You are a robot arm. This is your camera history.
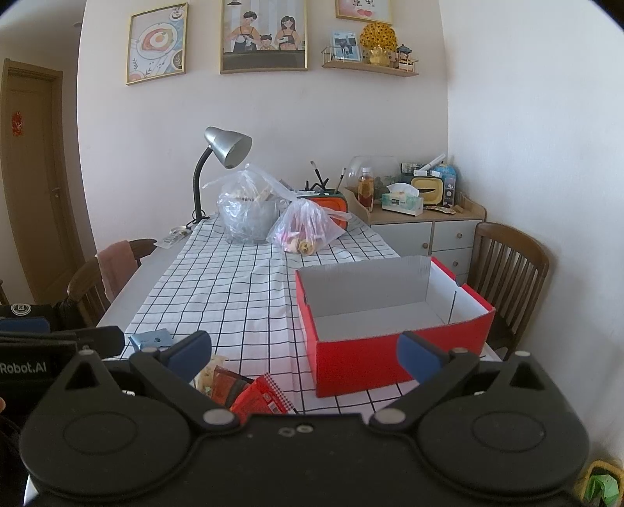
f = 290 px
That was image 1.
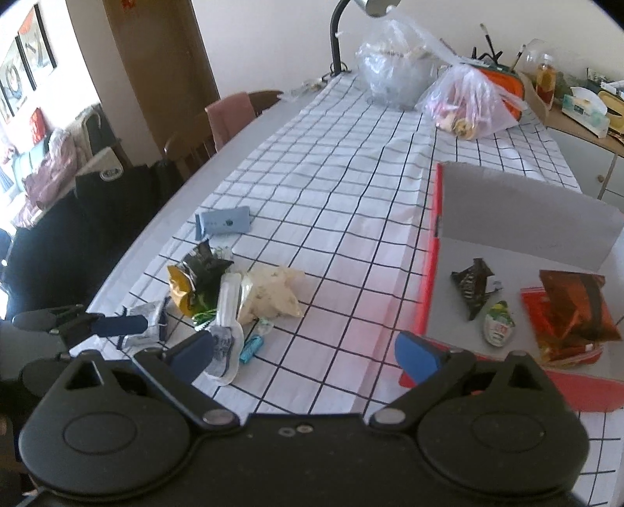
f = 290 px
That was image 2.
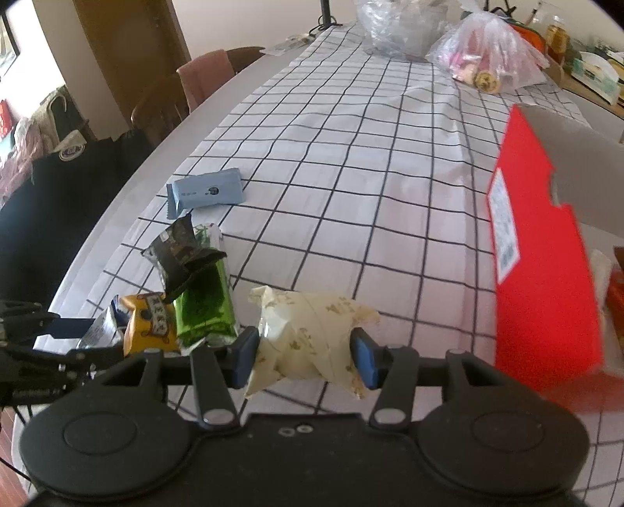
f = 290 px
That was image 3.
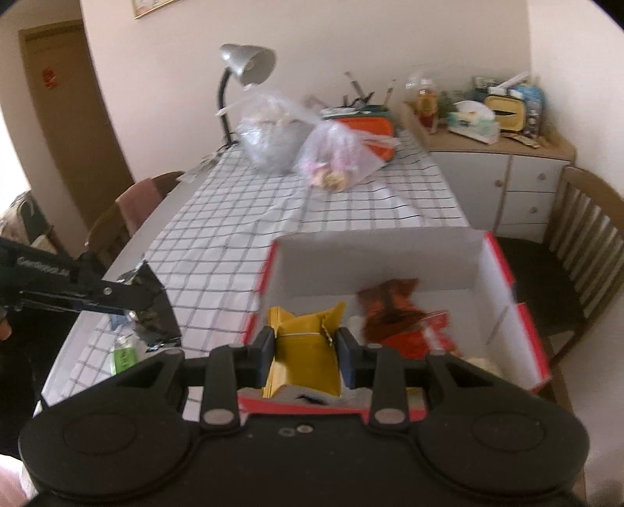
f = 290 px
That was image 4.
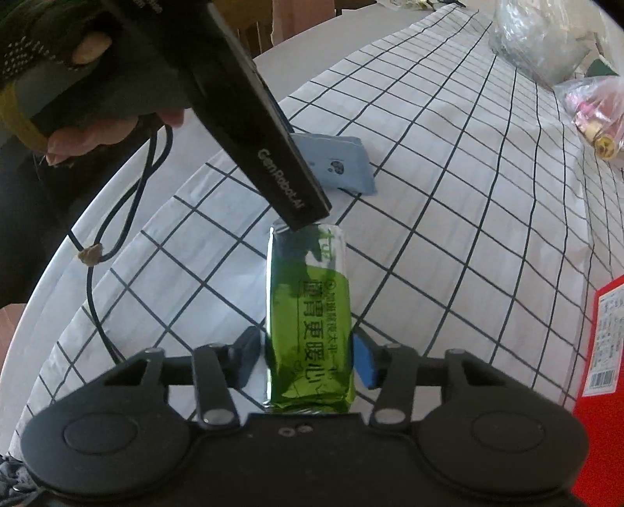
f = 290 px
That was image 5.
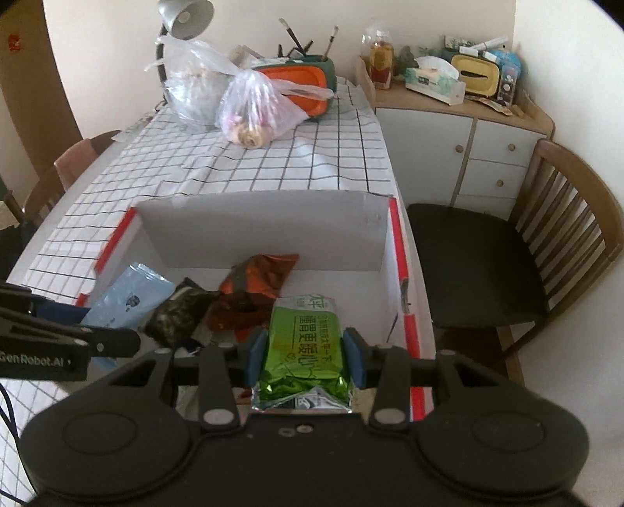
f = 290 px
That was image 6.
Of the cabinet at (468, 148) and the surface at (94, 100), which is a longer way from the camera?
The surface at (94, 100)
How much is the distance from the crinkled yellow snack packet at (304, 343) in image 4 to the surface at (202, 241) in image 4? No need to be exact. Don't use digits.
Fifty-one centimetres
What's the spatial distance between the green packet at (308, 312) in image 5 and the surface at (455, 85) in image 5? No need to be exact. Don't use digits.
Thirty-five centimetres
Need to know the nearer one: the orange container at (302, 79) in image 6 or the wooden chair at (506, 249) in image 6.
The orange container
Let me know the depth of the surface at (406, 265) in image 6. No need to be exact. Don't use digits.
Twenty centimetres
